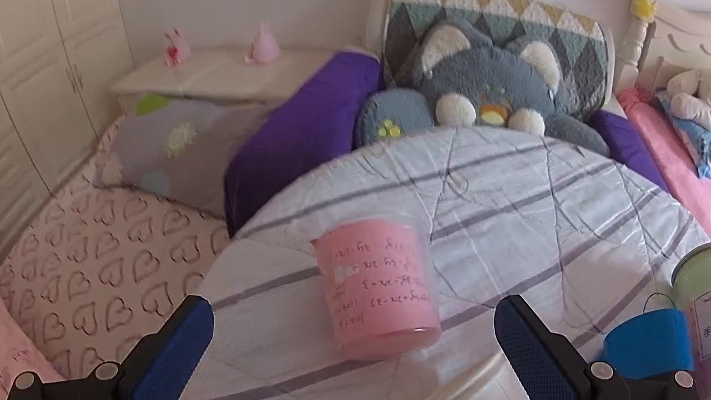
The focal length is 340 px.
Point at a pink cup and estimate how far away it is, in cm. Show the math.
Pixel: (373, 264)
Edge pixels: (364, 219), (394, 355)
Apparent size = sqrt((394 - 364)^2 + (355 - 219)^2) = 139 px
Real size: about 7.7 cm
Depth = focal length * real size / apparent size = 340 * 7.7 / 139 = 18.8 cm
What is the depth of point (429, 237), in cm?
25.5
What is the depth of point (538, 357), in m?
0.076
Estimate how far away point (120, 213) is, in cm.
86.5
